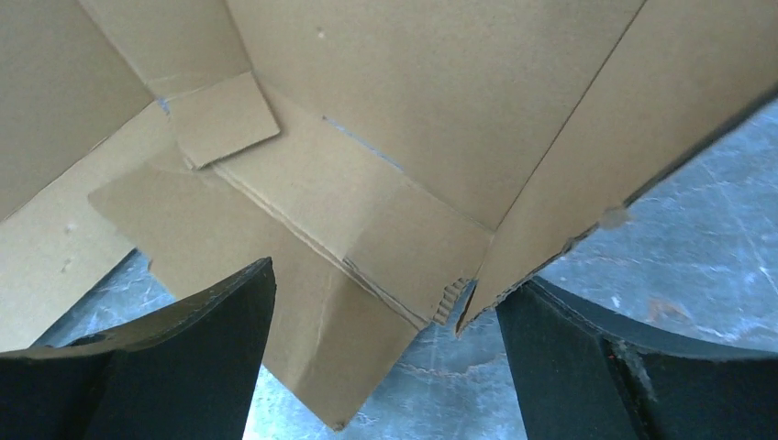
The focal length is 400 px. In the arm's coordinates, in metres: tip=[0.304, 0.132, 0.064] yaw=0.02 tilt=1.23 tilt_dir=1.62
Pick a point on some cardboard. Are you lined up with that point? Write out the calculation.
Cardboard: pixel (527, 105)
Where the gripper would land if lowered vertically: (391, 288)
Offset right in the image ≈ 0.050 m
Offset up in the image ≈ 0.044 m
Image right, in the arm's axes = (cos(yaw), sin(yaw)) = (cos(0.02), sin(0.02)) = (1.000, 0.020)
Image up, in the arm's axes = (-sin(yaw), cos(yaw)) = (-0.020, 1.000)
Move = offset right × image right + offset up × image up = 0.050 × (1.000, 0.020) + 0.044 × (-0.020, 1.000) = (0.049, 0.045) m
Goal = tip + move = (0.304, 0.132) + (0.049, 0.045) = (0.353, 0.177) m
Distance to move = √(0.049² + 0.045²) = 0.067 m
Lined up (within 0.02 m)? 0.067 ≥ 0.02, so no
